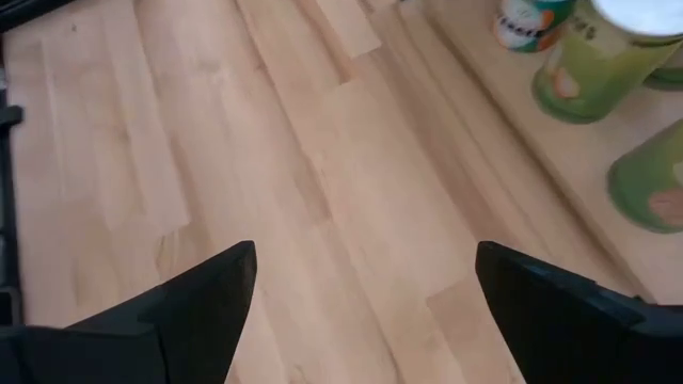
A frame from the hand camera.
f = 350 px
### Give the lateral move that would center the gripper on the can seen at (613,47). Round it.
About 16 cm right.

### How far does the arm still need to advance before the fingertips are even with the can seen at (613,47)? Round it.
Around 14 cm forward.

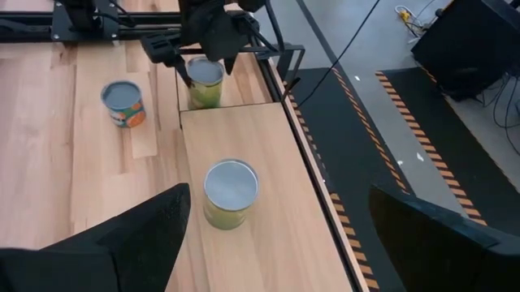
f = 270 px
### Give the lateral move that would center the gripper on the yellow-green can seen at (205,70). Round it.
About 11 cm left.

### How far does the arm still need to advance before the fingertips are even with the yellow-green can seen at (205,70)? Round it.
Around 39 cm forward.

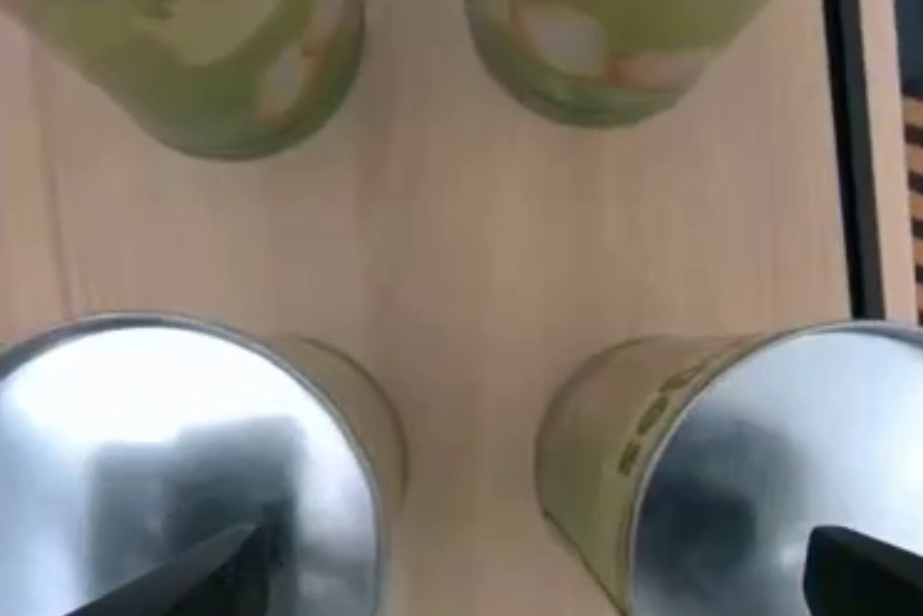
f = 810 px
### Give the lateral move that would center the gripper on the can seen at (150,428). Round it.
About 6 cm left.

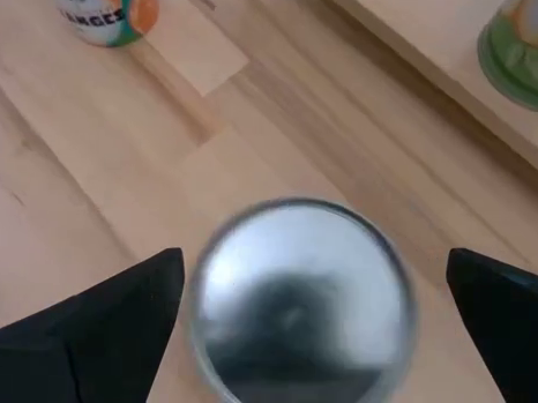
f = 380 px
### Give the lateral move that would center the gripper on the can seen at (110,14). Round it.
About 12 cm left.

